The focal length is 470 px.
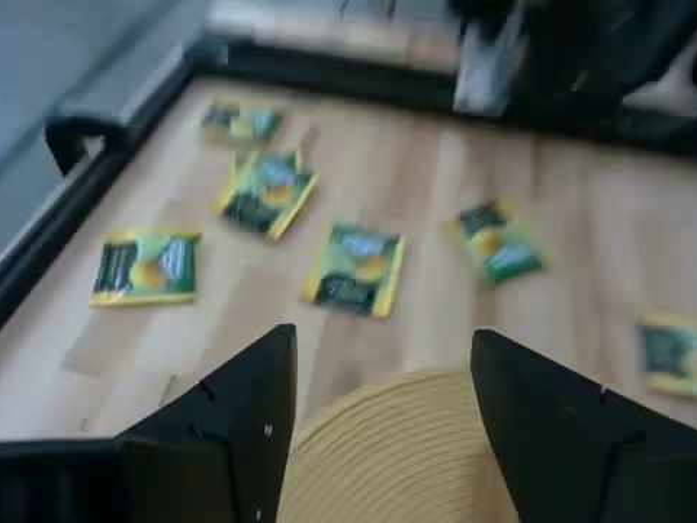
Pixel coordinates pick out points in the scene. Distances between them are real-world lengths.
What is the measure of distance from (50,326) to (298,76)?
336 millimetres

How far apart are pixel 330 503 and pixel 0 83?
2.409 m

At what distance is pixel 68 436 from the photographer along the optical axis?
28.0cm

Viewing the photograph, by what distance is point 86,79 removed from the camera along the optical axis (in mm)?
2023

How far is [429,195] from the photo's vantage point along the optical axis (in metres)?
0.418

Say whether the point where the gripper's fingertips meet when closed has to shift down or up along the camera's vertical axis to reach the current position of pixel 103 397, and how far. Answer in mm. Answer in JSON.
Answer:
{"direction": "down", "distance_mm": 66}

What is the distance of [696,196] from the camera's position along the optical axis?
1.404ft

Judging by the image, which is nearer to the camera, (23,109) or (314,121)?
(314,121)

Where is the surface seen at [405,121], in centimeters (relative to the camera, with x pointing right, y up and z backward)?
(5.8, 14.3, -48.0)

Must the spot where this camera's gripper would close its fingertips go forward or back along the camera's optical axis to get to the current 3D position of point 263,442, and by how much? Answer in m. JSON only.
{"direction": "back", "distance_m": 0.034}

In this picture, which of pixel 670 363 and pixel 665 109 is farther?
pixel 665 109

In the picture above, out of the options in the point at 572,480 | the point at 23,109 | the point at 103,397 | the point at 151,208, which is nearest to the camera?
the point at 572,480

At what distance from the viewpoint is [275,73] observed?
0.504 metres

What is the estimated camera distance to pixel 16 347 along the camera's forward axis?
313mm

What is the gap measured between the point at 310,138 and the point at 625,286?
30.2 centimetres

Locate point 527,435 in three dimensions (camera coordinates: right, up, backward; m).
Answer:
(0.031, -0.030, -0.081)

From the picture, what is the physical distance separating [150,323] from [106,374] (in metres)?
0.044

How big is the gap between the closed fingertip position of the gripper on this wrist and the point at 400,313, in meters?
0.234

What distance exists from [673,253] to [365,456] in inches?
12.02

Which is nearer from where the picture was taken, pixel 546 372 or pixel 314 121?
pixel 546 372

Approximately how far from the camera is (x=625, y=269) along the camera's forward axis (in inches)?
14.69

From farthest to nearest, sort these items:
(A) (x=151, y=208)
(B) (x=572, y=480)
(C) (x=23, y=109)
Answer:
(C) (x=23, y=109), (A) (x=151, y=208), (B) (x=572, y=480)

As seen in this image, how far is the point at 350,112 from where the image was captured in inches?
19.06

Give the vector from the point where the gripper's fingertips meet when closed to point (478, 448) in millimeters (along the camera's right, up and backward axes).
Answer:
(69, -93, -174)

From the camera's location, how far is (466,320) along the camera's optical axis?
339 mm

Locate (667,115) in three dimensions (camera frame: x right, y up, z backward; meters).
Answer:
(0.325, 0.149, -0.477)

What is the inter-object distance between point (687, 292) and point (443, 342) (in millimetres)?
202
